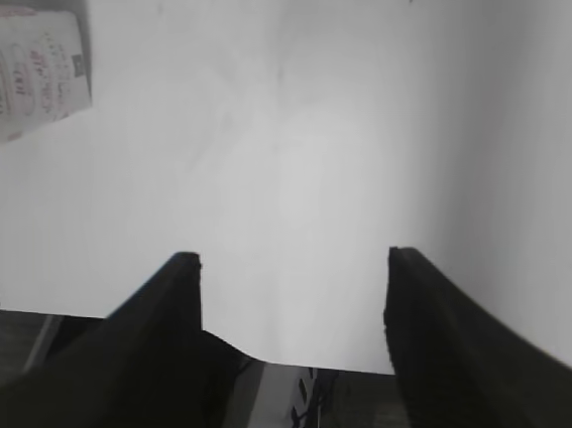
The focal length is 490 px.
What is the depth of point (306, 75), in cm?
25.8
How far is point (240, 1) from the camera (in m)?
0.248
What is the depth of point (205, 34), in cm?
25.6
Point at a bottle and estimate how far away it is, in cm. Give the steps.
Location: (29, 50)
Edge pixels: (32, 9), (32, 129)
Span in the image = 129 - 9 = 120 px
True span ≈ 5.7 cm
Depth = focal length · true span / span in the image = 490 · 5.7 / 120 = 23.3 cm
